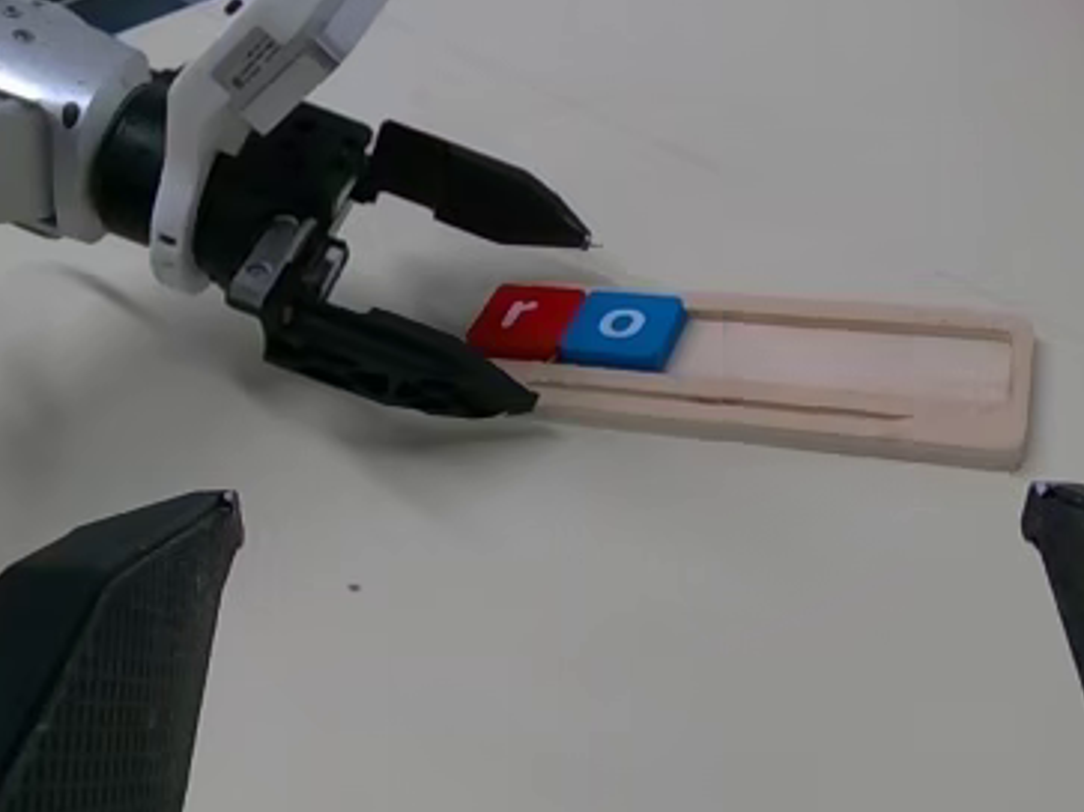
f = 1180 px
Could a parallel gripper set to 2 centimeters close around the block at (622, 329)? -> No.
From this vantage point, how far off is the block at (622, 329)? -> It's about 36.0 centimeters away.
